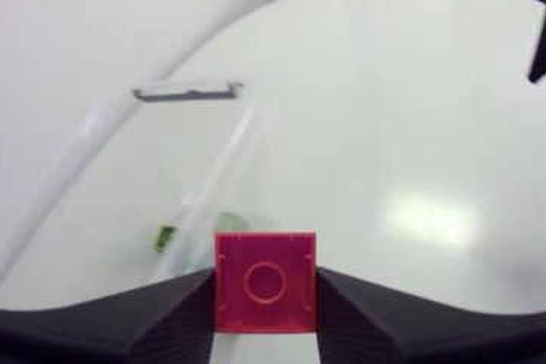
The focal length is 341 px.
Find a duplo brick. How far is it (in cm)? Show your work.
Location: (265, 284)
Edge pixels: (264, 233), (264, 333)
Apparent span = 333 - 233 = 100 px
Physical span ≈ 3.1 cm
Distance = focal length × physical span / apparent span = 341 × 3.1 / 100 = 10.6 cm
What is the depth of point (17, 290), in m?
0.23
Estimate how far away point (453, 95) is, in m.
0.42
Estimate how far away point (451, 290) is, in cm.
27.5
